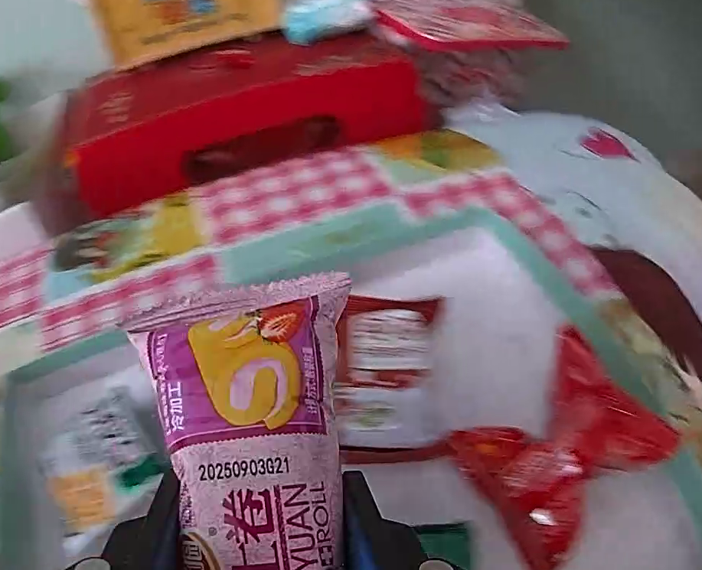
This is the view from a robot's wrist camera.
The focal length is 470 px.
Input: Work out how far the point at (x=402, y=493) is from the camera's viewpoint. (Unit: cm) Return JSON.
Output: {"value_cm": 18.2}
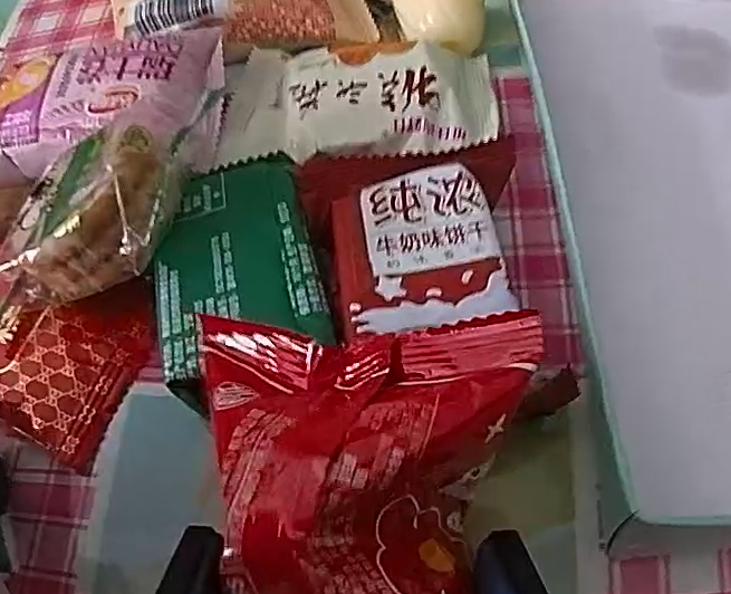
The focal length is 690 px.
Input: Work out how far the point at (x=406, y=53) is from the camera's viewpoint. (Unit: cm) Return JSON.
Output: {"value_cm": 21.6}
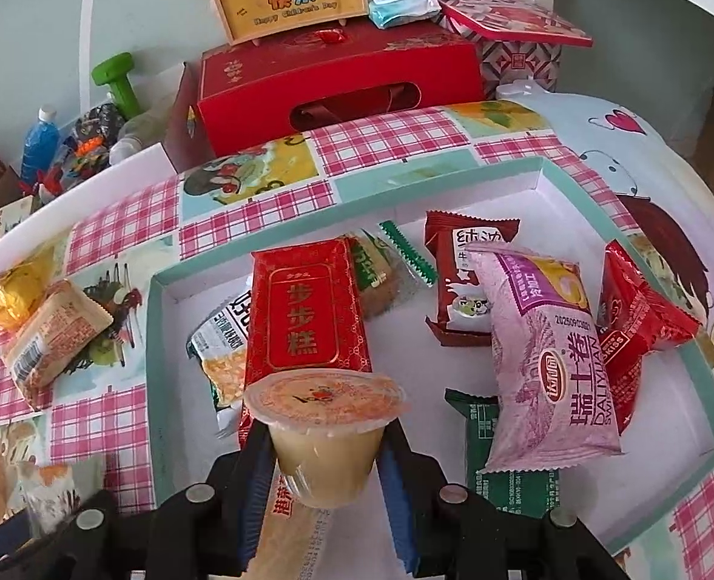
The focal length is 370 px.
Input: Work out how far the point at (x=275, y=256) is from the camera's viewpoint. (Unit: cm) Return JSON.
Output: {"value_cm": 20.0}
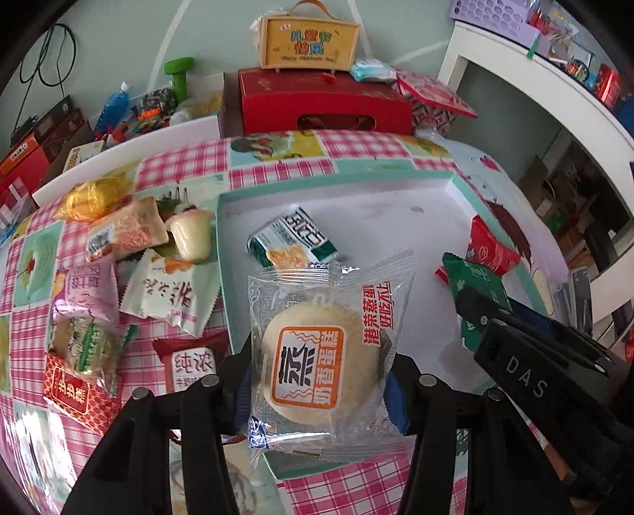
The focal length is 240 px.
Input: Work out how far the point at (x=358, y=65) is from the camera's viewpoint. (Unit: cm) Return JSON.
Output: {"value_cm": 38.4}
